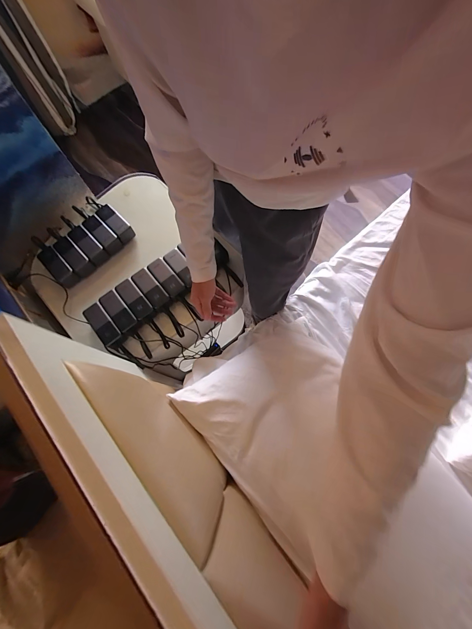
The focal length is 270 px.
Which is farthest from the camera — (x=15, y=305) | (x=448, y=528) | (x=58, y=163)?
(x=58, y=163)

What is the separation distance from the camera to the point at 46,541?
618 mm

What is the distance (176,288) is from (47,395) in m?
0.468

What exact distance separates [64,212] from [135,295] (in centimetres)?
40.6

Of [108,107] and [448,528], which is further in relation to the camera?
[108,107]

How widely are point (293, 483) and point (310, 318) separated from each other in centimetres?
44.8

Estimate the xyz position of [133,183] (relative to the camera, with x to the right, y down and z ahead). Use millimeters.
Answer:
(-352, -452, 939)

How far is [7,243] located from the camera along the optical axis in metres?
0.771

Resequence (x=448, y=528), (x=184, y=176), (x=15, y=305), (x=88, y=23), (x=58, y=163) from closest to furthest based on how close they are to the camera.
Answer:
(x=184, y=176) < (x=448, y=528) < (x=15, y=305) < (x=58, y=163) < (x=88, y=23)

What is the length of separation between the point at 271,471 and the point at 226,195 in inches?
22.04

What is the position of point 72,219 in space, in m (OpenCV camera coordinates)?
(-0.528, -0.307, 0.881)

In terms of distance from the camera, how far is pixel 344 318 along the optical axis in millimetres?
821

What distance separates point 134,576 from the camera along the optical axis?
0.831ft

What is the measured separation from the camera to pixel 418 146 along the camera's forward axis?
0.551 ft

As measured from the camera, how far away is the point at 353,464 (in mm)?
291

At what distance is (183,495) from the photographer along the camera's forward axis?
0.395 meters

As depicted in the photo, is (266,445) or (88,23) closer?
(266,445)

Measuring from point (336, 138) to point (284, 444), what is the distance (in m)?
0.555

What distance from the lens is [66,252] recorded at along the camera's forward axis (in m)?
0.801

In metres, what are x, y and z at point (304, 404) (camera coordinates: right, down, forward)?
(0.158, 0.207, 0.631)

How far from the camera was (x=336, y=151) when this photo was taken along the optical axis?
0.220 metres

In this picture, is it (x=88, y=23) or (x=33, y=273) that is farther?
(x=88, y=23)

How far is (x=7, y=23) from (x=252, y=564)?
2.007 m
